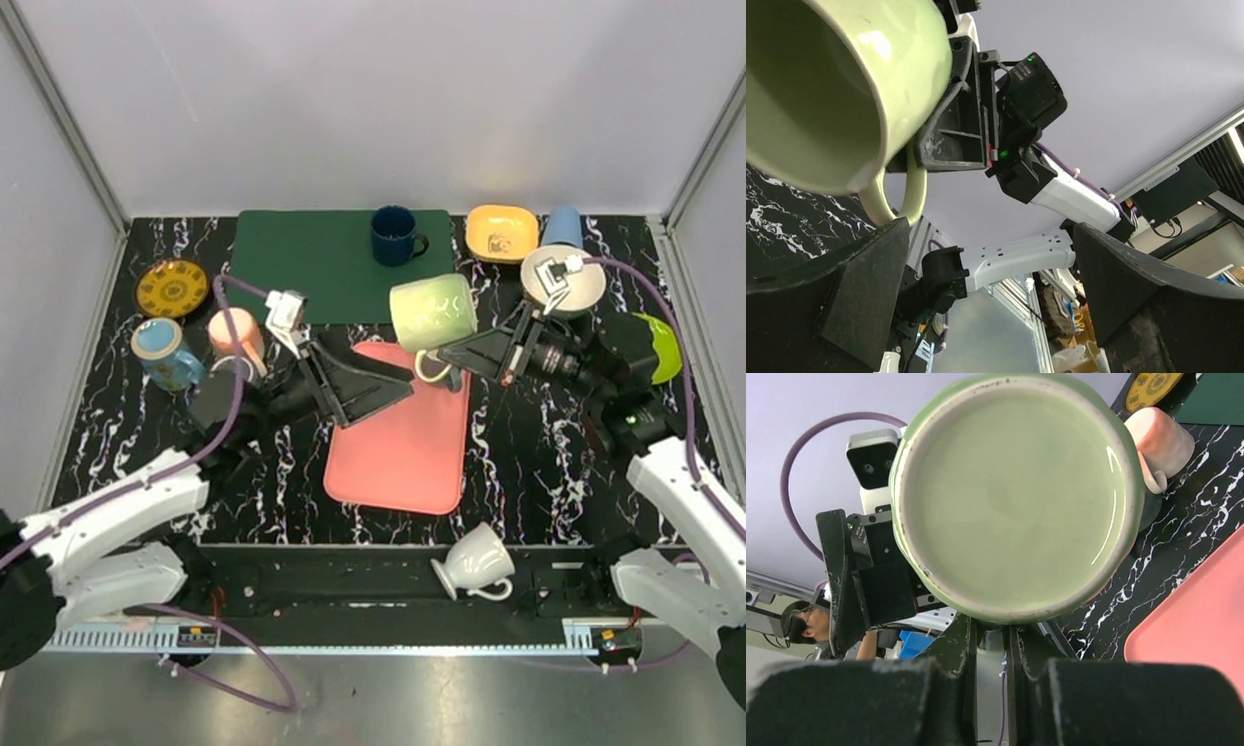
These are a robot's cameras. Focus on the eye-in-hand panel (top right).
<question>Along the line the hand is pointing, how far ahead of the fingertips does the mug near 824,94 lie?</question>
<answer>0.063 meters</answer>
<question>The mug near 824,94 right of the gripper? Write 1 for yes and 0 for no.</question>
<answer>0</answer>
